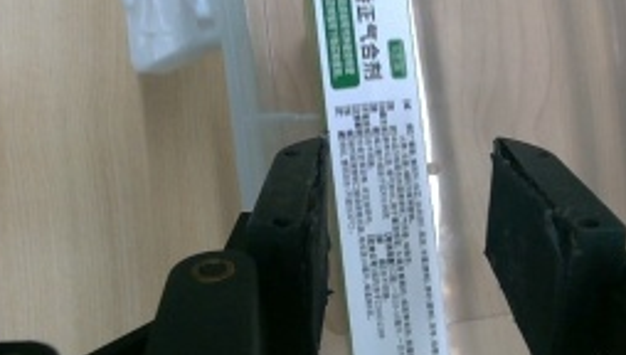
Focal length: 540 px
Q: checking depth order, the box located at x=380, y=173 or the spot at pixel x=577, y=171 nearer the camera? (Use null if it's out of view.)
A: The box located at x=380, y=173
